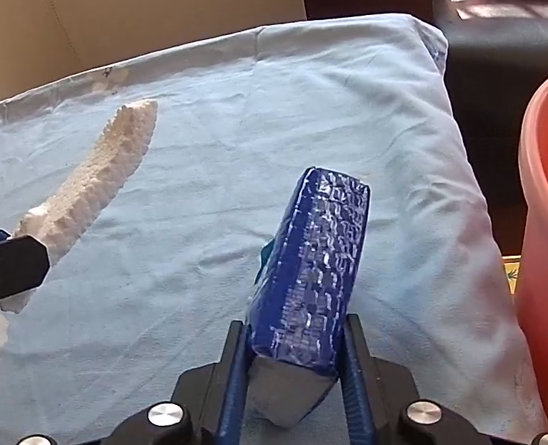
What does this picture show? A gripper holds a shiny blue and white package above a surface covered with light blue cloth, with a textured white object at the left and part of a pinkish-red container at the right.
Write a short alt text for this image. Robot gripper grasping a shiny packet over a cloth-covered surface.
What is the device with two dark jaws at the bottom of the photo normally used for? Gripping and picking up objects
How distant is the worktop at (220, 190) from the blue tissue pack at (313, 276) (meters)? 0.136
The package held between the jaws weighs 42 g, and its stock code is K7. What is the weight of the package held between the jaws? 42 g
